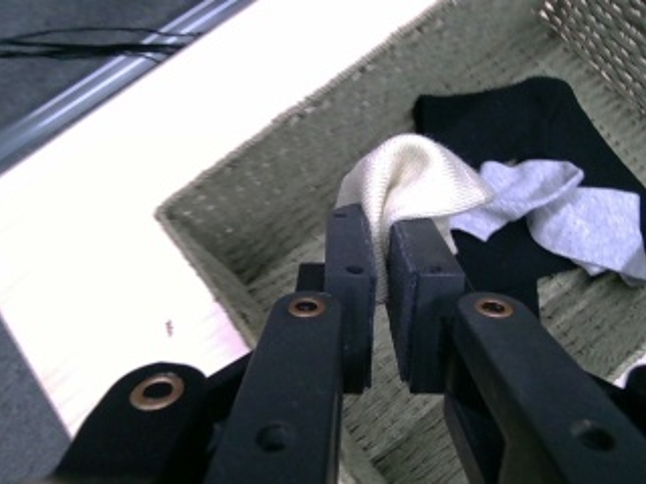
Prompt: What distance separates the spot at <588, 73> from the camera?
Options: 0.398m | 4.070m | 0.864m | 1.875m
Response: 0.398m

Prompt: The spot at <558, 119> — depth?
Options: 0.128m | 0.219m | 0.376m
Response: 0.376m

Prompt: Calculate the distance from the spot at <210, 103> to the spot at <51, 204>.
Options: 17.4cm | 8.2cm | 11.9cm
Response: 17.4cm

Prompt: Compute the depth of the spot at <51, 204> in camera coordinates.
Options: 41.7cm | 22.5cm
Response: 41.7cm

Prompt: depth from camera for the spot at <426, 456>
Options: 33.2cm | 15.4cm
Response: 33.2cm

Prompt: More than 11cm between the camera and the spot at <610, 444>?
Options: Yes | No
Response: No

